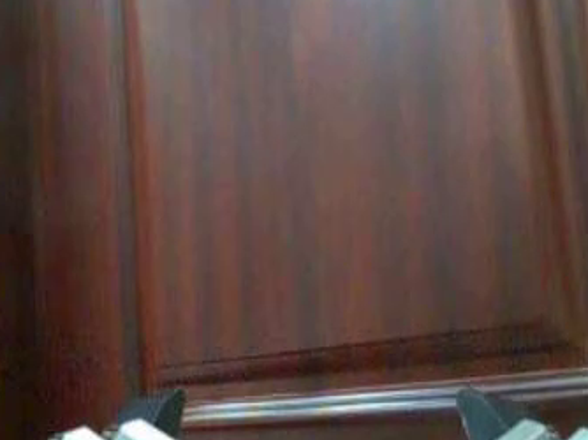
Prompt: What depth would a depth sensor at the camera report for the surface at (432,331)? Tell me briefly.
Response: It's about 16.2 inches away.

Prompt: Is the surface at (532,389) at a shallower depth than the surface at (199,224)?
Response: yes

Prompt: What's the distance to the surface at (337,330) from the camera position? Tell me briefly.
Response: 17.6 inches, roughly.

